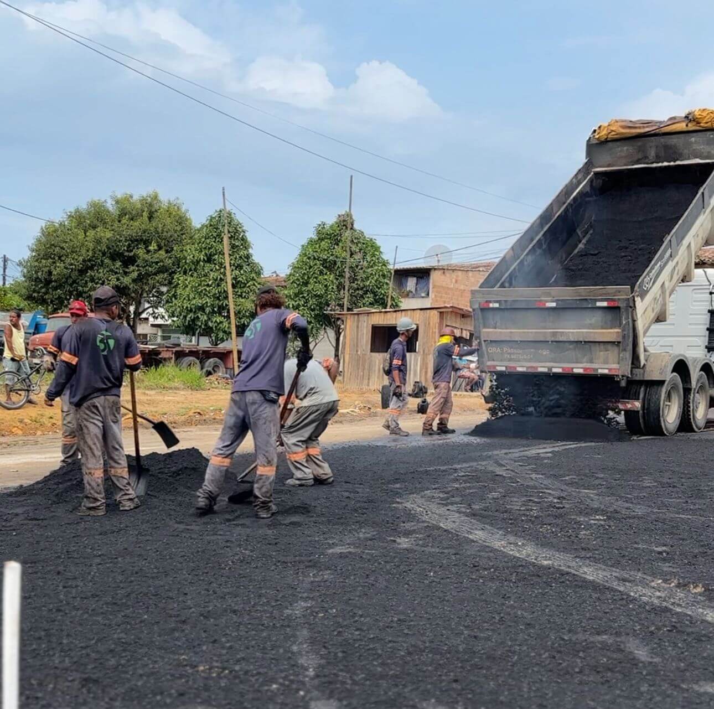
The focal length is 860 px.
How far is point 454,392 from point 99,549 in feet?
68.5

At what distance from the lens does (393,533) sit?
556 centimetres

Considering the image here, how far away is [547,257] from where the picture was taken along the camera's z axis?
11844 mm

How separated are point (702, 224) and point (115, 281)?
87.1ft

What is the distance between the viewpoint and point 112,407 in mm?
6012

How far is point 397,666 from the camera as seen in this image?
3.23m

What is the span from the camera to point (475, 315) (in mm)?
11156

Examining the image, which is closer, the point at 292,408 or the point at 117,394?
the point at 117,394

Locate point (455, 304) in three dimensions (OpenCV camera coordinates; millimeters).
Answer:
(4606, -2322, 40188)

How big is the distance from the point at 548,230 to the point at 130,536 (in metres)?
8.13

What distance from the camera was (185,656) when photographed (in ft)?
10.7

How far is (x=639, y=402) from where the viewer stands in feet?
36.5

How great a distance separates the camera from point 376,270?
32156 millimetres

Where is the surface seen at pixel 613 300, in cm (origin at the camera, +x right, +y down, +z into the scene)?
(303, -64, 1020)

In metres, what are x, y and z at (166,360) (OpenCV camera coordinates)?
(-5.77, 0.17, 26.06)

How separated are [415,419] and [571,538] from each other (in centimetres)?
1078

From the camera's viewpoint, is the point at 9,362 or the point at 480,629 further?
the point at 9,362

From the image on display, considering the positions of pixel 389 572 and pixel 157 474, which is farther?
pixel 157 474

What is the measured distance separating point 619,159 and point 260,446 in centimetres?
851

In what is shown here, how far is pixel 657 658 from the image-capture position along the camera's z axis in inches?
133

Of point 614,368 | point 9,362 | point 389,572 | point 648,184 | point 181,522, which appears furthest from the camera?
point 9,362

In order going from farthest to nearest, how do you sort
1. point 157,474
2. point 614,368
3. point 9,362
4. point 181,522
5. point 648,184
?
point 9,362
point 648,184
point 614,368
point 157,474
point 181,522

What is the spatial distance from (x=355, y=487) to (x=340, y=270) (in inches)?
977
